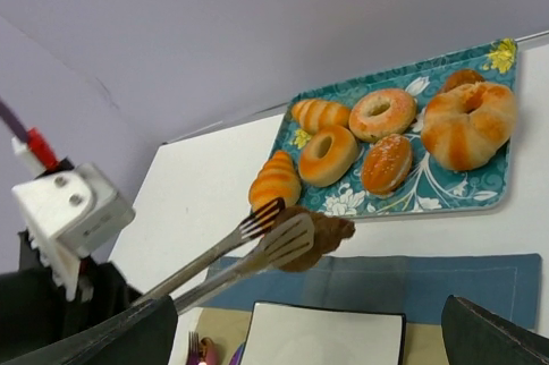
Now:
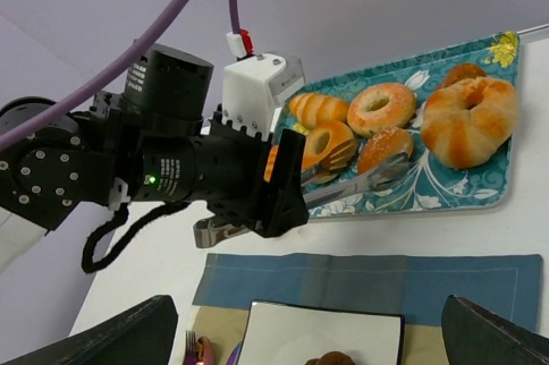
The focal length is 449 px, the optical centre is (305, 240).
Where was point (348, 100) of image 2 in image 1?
[350, 105]
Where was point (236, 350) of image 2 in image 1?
[239, 351]
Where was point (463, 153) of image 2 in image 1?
[462, 156]
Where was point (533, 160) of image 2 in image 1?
[531, 162]
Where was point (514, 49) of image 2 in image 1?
[512, 55]
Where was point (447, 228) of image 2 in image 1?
[447, 229]
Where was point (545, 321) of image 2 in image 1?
[544, 319]
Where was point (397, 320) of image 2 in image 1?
[399, 319]
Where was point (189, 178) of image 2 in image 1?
moved
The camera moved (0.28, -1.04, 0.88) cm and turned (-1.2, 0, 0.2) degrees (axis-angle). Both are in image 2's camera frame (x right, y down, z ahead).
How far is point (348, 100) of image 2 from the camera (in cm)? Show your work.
Match in image 1: (350, 105)
Lens distortion: small
Corrected for the turn = (350, 105) rotated by (1.2, 0, -0.2) degrees = (350, 95)
Shift in y = 95 - 100 = -5 px, too small to triangulate
Depth ≈ 69.4 cm
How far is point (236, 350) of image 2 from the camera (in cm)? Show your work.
Match in image 1: (239, 351)
Lens distortion: small
Corrected for the turn = (239, 351) rotated by (1.2, 0, -0.2) degrees = (240, 341)
Shift in y = 341 - 350 = -9 px, too small to triangulate
Depth ≈ 58.4 cm
